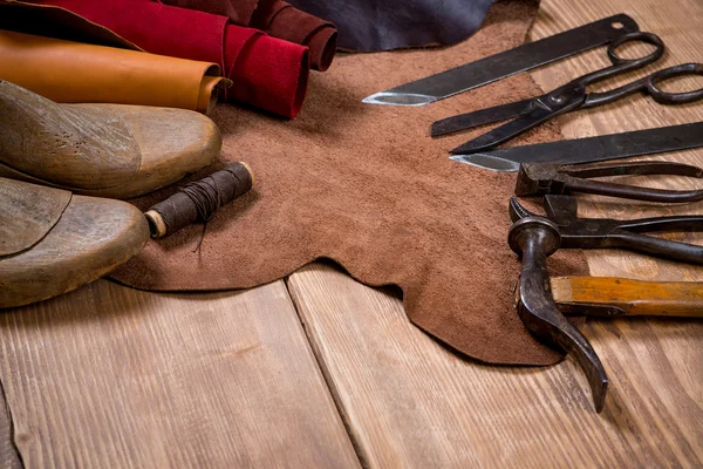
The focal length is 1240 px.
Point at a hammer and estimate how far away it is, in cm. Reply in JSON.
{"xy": [543, 301], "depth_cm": 73.4}
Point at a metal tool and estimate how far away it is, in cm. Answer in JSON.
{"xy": [506, 63], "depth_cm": 94.2}
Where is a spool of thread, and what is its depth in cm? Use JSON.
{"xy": [199, 199], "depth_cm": 78.9}
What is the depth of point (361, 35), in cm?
96.6
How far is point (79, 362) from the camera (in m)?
0.722
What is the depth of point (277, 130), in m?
0.880
